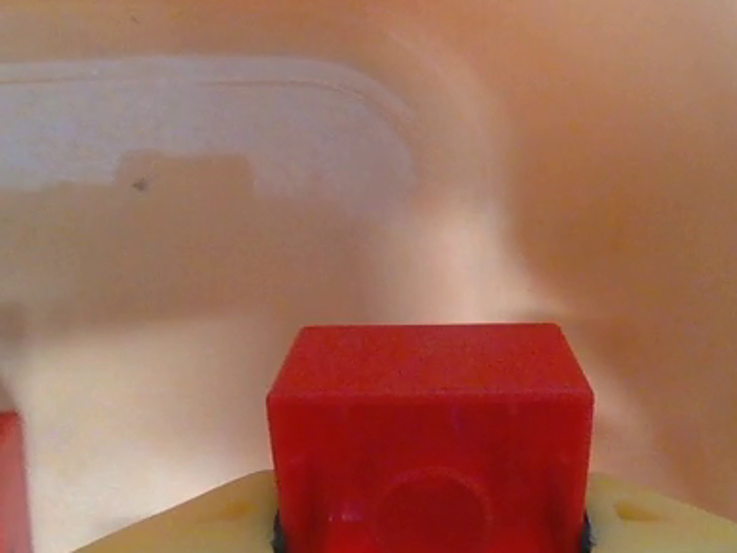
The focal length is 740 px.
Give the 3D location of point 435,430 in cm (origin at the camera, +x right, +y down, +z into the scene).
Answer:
(0.6, 1.4, 6.9)

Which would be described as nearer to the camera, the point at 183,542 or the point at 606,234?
the point at 183,542

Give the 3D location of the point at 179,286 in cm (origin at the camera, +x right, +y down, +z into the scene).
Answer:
(-3.0, 0.1, 12.1)

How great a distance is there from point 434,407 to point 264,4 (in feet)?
0.242

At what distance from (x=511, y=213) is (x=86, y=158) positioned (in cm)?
6.7

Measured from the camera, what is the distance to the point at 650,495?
0.266 ft

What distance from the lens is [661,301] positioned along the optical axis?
104 millimetres

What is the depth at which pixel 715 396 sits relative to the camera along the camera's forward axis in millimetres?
98

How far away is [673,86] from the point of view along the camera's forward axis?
0.086 meters

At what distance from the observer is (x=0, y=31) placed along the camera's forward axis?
10.4 centimetres

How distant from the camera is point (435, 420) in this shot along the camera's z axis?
0.227ft

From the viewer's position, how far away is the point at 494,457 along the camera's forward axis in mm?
70

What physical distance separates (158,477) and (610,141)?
8.8 centimetres

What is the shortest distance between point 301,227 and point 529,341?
0.177 ft

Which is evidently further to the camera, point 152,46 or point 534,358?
point 152,46

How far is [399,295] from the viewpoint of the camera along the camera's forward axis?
0.128 meters

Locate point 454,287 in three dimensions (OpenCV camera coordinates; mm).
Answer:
(15, 2, 128)

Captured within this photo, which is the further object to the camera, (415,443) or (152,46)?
(152,46)

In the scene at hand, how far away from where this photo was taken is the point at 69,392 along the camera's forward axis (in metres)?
0.120

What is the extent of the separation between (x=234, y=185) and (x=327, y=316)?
0.027 m

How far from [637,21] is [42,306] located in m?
0.094
